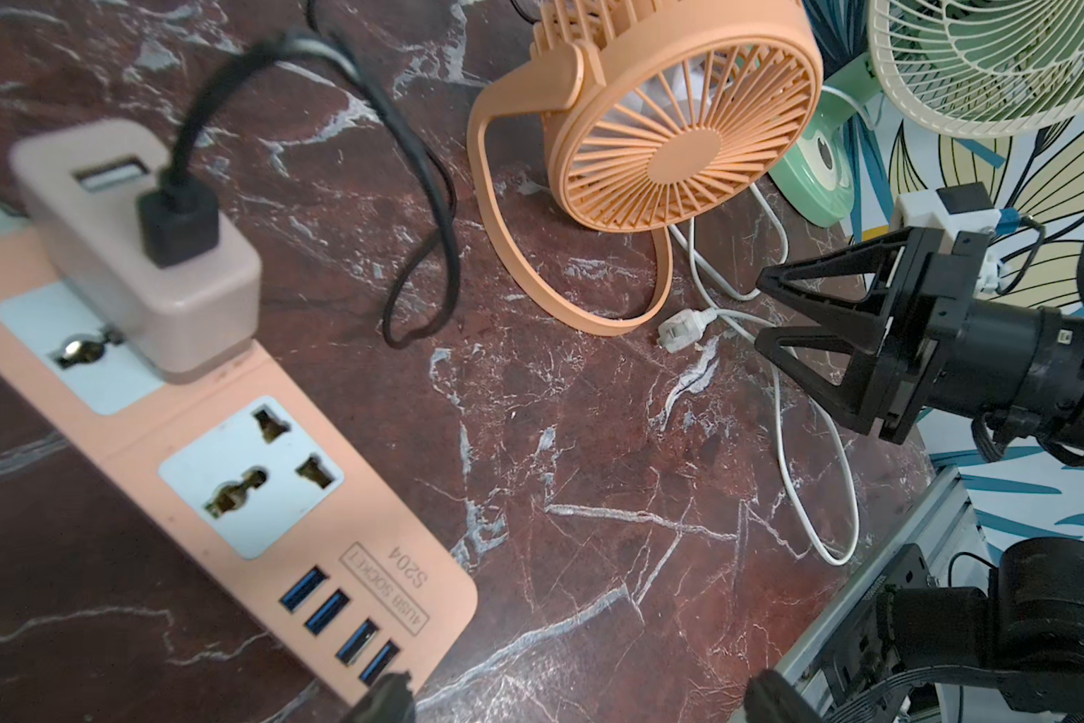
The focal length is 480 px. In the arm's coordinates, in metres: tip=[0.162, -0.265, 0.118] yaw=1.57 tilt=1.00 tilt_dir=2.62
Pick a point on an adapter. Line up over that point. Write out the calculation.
Adapter: pixel (137, 249)
Going straight down, the gripper lands at: (429, 658)
Offset right in the picture ≈ -0.088 m
Offset up in the picture ≈ 0.081 m
Picture right, in the arm's axes = (cos(yaw), sin(yaw)) = (cos(1.57), sin(1.57)) = (0.001, 1.000)
Picture up, in the arm's axes = (-sin(yaw), cos(yaw)) = (-1.000, 0.001)
Move = offset right × picture right + offset up × picture up = -0.088 × (0.001, 1.000) + 0.081 × (-1.000, 0.001) = (-0.081, -0.088) m
New position = tip + move = (0.162, -0.265) + (-0.081, -0.088) = (0.081, -0.353) m
Length of the move = √((-0.081)² + (-0.088)²) = 0.120 m
Lined up already (within 0.02 m)? 0.120 ≥ 0.02, so no
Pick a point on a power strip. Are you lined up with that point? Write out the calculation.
Power strip: pixel (245, 469)
Going straight down, the gripper lands at: (429, 658)
Offset right in the picture ≈ -0.059 m
Offset up in the picture ≈ 0.050 m
Picture right, in the arm's axes = (cos(yaw), sin(yaw)) = (cos(1.57), sin(1.57)) = (0.001, 1.000)
Picture up, in the arm's axes = (-sin(yaw), cos(yaw)) = (-1.000, 0.001)
Move = offset right × picture right + offset up × picture up = -0.059 × (0.001, 1.000) + 0.050 × (-1.000, 0.001) = (-0.050, -0.059) m
New position = tip + move = (0.162, -0.265) + (-0.050, -0.059) = (0.112, -0.324) m
Length of the move = √((-0.050)² + (-0.059)²) = 0.077 m
Lined up (within 0.02 m)? 0.077 ≥ 0.02, so no
